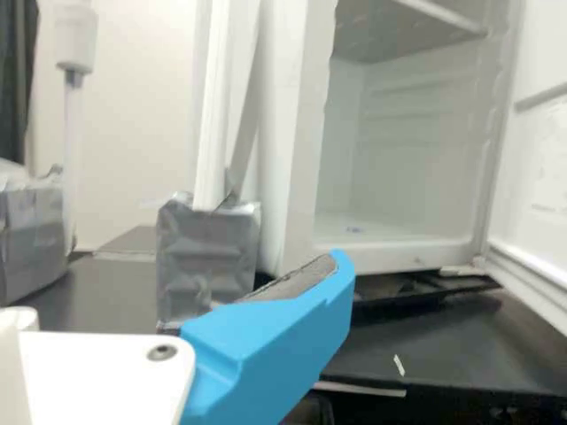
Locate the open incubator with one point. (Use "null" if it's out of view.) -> (301,176)
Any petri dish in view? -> no
